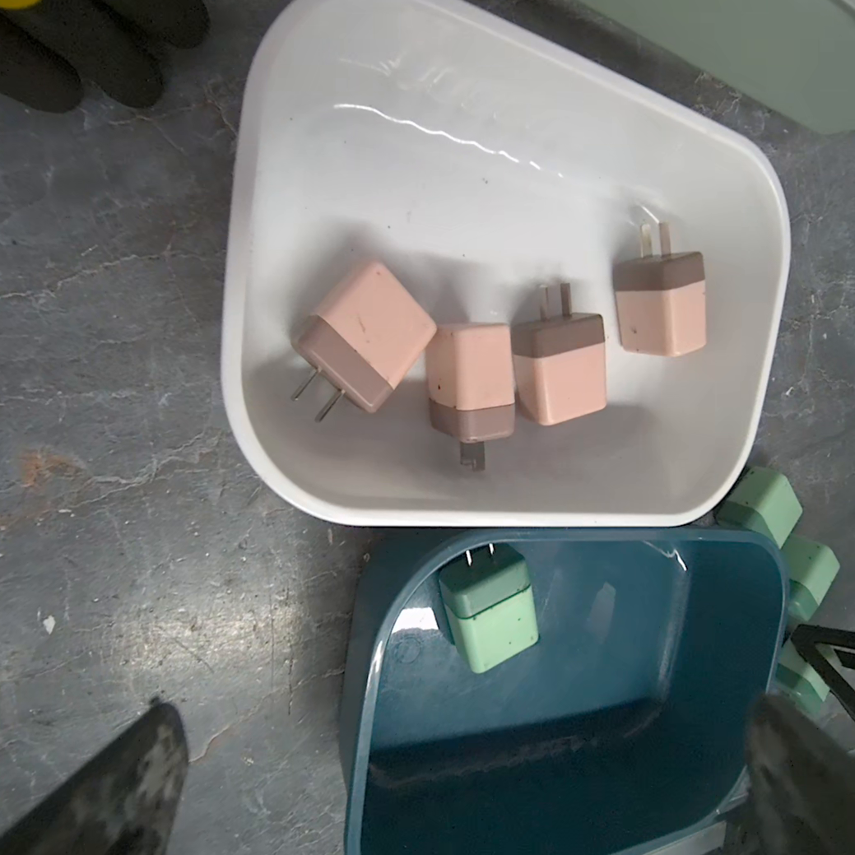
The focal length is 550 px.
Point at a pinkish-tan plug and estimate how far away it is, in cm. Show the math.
Location: (366, 335)
Edges: (314, 311), (398, 383)
Size in pixels = √((398 - 314)² + (383 - 311)²) = 111 px
True size ≈ 4.2 cm
Depth = focal length · true size / size in pixels = 550 · 4.2 / 111 = 20.8 cm
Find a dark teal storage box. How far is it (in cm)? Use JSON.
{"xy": [526, 773], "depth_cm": 31.0}
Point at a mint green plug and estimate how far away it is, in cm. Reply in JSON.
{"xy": [761, 506], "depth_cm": 34.6}
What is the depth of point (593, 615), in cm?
33.0
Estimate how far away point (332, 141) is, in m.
0.225
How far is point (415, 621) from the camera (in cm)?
27.9
